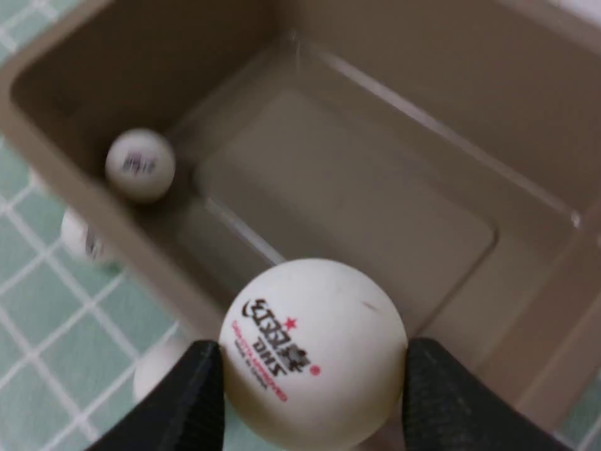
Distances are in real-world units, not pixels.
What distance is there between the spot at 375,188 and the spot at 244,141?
8.8 centimetres
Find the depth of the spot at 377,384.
10.2 centimetres
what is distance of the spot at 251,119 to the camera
36.4 centimetres
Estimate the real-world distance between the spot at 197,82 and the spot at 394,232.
16.5 centimetres
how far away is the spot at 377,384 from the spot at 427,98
28.8 centimetres
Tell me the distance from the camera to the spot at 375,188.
33.4 centimetres
